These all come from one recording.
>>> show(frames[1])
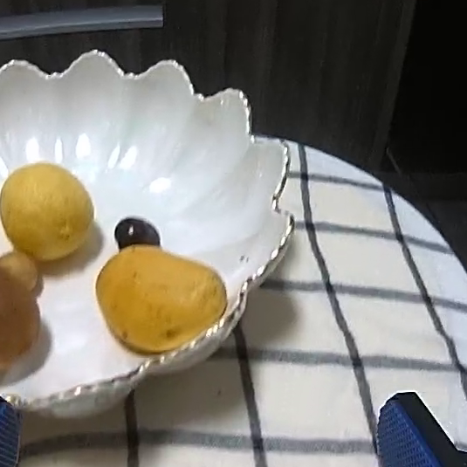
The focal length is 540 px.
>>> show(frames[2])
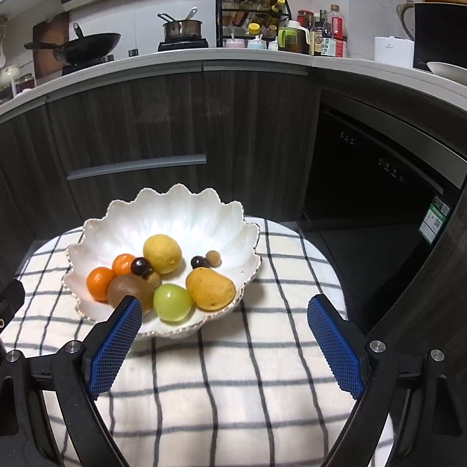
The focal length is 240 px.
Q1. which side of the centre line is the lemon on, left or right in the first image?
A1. Left.

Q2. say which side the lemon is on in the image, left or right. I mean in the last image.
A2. Left.

